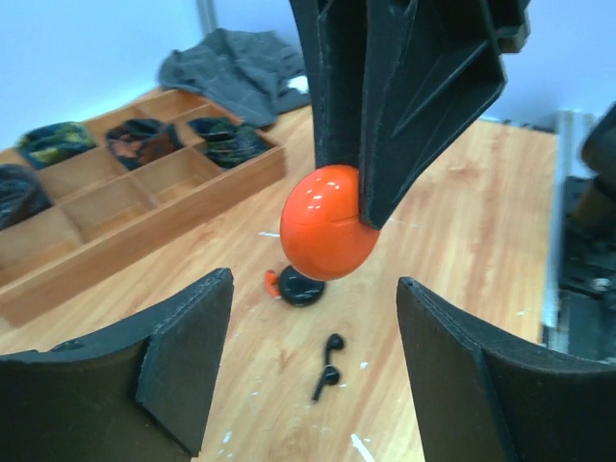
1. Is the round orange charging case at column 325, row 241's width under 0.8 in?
no
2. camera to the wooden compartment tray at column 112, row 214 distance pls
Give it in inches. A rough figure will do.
I'd estimate 18 in.
